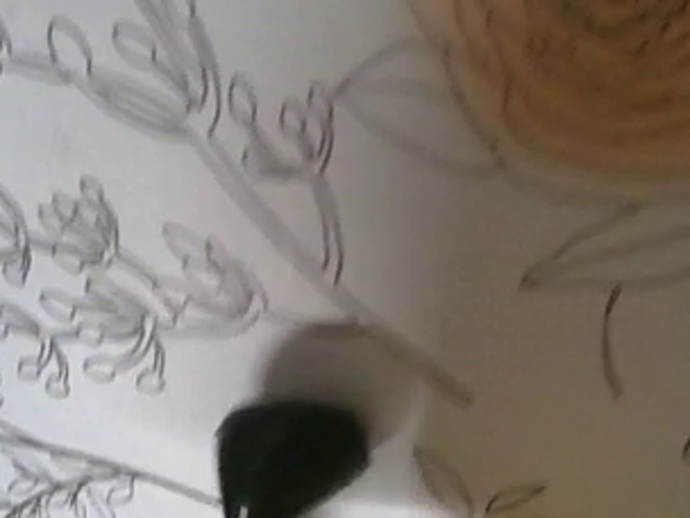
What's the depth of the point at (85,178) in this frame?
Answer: That's 0.095m.
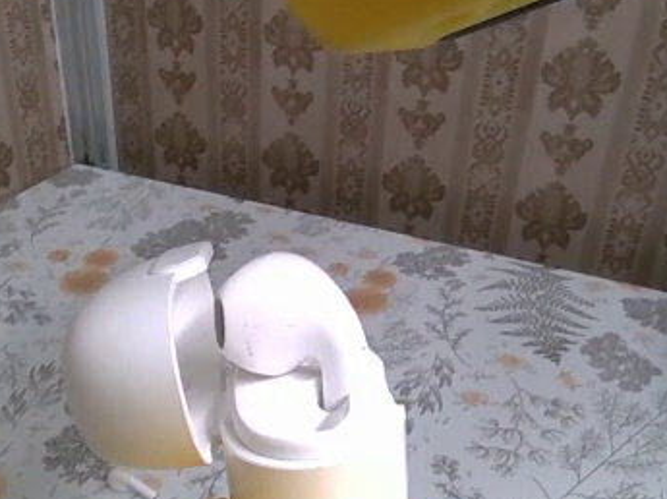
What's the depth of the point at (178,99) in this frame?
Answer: That's 0.858m.
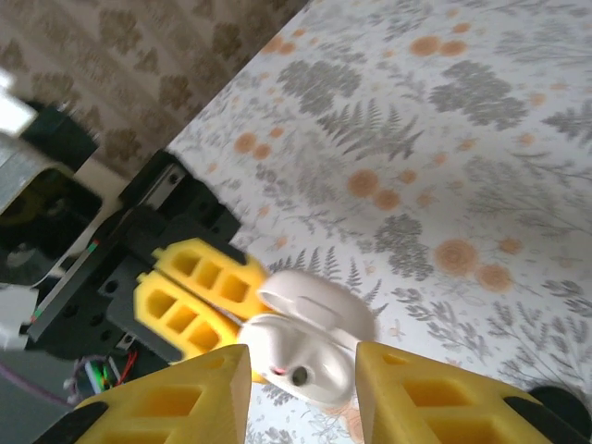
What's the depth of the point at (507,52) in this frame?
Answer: That's 0.470m.
